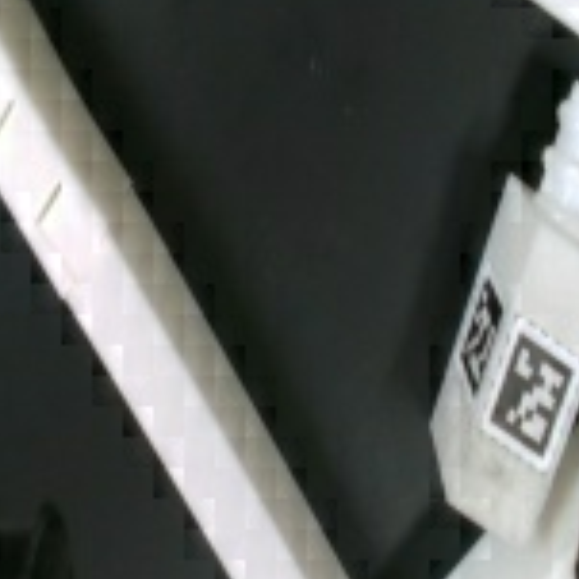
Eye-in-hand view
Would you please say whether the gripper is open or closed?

Unclear from this view

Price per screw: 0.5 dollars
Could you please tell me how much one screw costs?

0.5 dollars

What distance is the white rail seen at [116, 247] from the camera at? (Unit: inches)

7.6 in.

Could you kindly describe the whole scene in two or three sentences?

A long, pale bar with a couple of short slits near its upper end runs diagonally down the left side of the view over a dark background. On the right, a whitish angular part bears two black-and-white patterned tags, with a ridged, pale piece just above it. The image is somewhat blurry and blocky.

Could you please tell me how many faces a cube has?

Six faces

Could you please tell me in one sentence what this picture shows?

It shows a long white bar lying diagonally on a dark surface, with a pale part carrying black-and-white square tags at the right edge.

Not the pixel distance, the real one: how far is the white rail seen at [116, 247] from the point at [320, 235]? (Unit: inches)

2.8 in.

